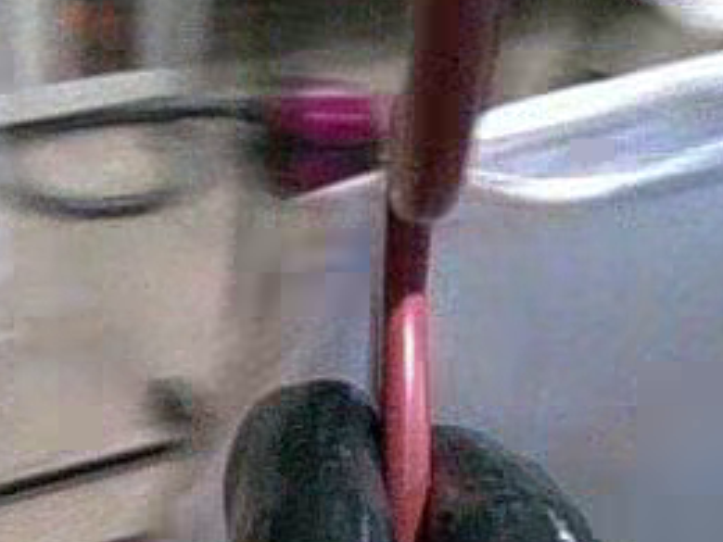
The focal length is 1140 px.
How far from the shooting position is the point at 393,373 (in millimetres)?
89

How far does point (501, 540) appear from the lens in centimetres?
7.0

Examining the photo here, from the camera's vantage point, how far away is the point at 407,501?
80 mm

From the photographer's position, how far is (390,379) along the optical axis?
8.9cm
